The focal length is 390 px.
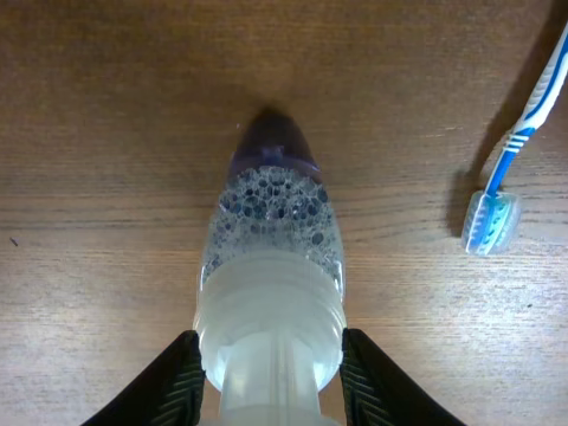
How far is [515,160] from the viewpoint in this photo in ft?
0.704

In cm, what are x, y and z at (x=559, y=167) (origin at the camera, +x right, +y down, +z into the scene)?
(15.4, -2.6, 21.6)

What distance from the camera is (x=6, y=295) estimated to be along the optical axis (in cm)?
23.7

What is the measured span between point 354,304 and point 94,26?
211 millimetres

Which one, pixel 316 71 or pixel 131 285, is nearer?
pixel 316 71

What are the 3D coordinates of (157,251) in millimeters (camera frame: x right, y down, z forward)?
(-75, 23, 228)

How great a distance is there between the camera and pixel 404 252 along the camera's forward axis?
23.3 cm

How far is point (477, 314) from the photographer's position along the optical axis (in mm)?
252

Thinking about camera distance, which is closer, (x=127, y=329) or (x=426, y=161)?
(x=426, y=161)

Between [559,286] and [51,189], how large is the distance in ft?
1.029

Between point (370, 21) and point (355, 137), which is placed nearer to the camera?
point (370, 21)

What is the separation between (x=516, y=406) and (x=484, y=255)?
0.136 m

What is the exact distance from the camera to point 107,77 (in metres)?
0.191

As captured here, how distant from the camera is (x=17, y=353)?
254 millimetres

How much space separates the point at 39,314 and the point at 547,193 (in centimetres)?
31.9

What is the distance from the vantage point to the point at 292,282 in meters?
0.101

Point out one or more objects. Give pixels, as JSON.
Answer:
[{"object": "clear bottle", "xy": [272, 225]}]

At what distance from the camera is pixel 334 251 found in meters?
0.121
